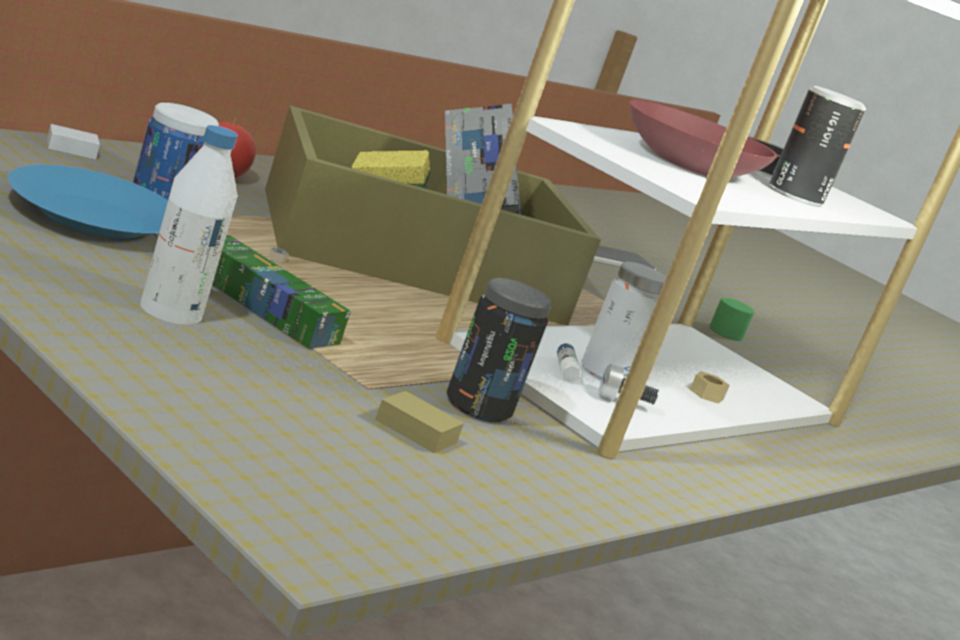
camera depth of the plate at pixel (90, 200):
155 centimetres
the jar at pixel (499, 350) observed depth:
131 centimetres
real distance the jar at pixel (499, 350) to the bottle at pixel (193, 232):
31 centimetres
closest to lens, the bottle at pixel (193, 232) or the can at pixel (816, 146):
the bottle
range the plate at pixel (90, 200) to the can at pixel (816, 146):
82 centimetres
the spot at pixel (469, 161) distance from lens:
172 centimetres
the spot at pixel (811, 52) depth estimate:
386 centimetres
